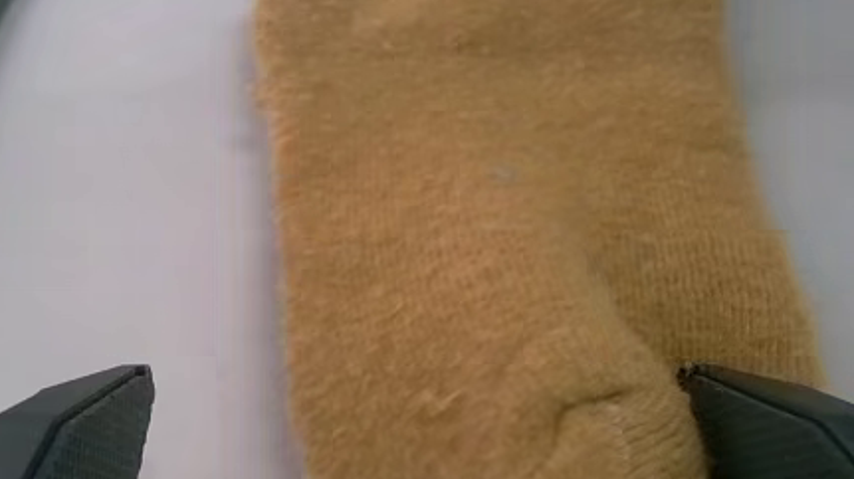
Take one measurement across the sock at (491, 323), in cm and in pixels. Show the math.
Actual span ≈ 7.2 cm
Edges: (287, 369), (787, 259)
Span in pixels = √((787 − 287)² + (369 − 259)²) = 512 px
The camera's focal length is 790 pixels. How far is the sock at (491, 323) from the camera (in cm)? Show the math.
Distance = focal length × actual span / span in pixels = 790 × 7.2 / 512 = 11.1 cm
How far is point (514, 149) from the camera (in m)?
0.12
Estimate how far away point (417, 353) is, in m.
0.10
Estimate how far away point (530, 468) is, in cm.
8.5
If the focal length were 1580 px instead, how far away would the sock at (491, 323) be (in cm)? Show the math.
Distance = focal length × actual span / span in pixels = 1580 × 7.2 / 512 = 22.2 cm
